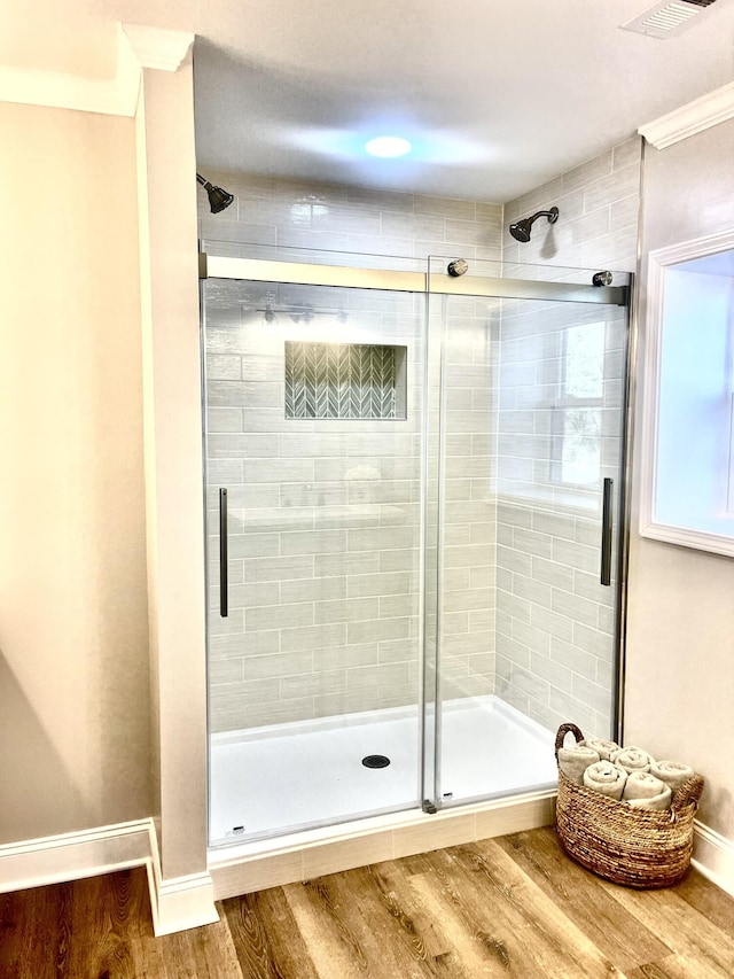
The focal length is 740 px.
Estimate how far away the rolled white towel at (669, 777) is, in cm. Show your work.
Edge pixels: (656, 761), (685, 784)
Real size ≈ 11.7 cm
Size in pixels = √((685 - 656)² + (784 - 761)²) = 37 px
Distance = focal length · real size / size in pixels = 740 · 11.7 / 37 = 234.0 cm
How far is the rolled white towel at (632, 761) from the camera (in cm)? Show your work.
Edge pixels: (611, 759), (653, 759)
Real size ≈ 14.3 cm
Size in pixels = 653 - 611 = 42 px
Distance = focal length · real size / size in pixels = 740 · 14.3 / 42 = 252.0 cm
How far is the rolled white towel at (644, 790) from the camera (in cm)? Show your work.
Edge pixels: (623, 790), (671, 790)
Real size ≈ 15.1 cm
Size in pixels = 671 - 623 = 48 px
Distance = focal length · real size / size in pixels = 740 · 15.1 / 48 = 232.8 cm
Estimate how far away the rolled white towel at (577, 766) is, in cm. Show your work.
Edge pixels: (586, 744), (565, 775)
Real size ≈ 12.5 cm
Size in pixels = √((586 - 565)² + (775 - 744)²) = 37 px
Distance = focal length · real size / size in pixels = 740 · 12.5 / 37 = 250.0 cm
